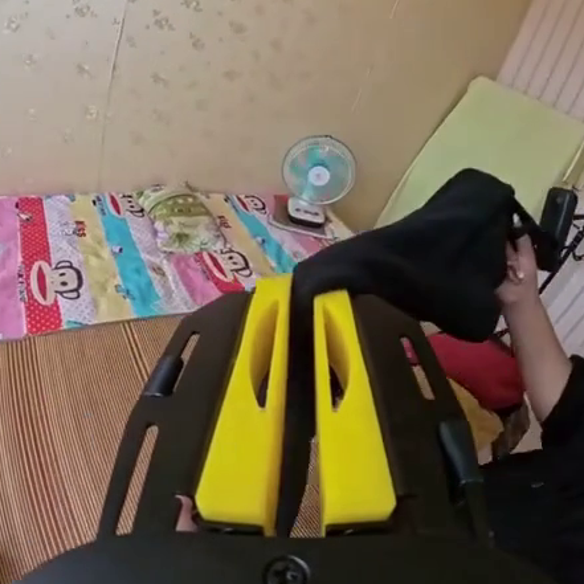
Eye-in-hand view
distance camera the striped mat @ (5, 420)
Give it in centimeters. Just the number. 76.1
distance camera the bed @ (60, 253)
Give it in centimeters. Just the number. 125.7
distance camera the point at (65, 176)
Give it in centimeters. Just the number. 147.9
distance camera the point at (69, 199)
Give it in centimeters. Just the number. 150.0
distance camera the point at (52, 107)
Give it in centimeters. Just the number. 124.8
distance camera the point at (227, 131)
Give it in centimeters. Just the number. 176.4
